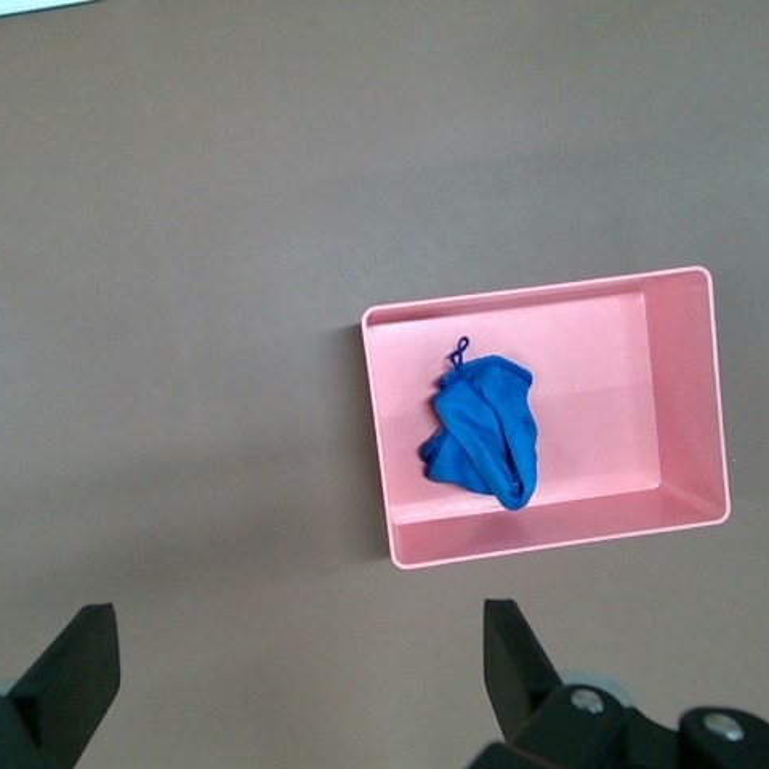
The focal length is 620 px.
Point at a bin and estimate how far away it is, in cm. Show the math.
Pixel: (681, 401)
Endpoints: (376, 440), (719, 394)
Size in pixels = sqrt((719 - 376)^2 + (440 - 394)^2) = 346 px
Actual size ≈ 32.7 cm
Depth = focal length * actual size / size in pixels = 620 * 32.7 / 346 = 58.6 cm
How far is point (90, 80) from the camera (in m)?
0.617
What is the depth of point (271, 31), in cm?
61.8
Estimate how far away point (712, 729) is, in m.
0.095
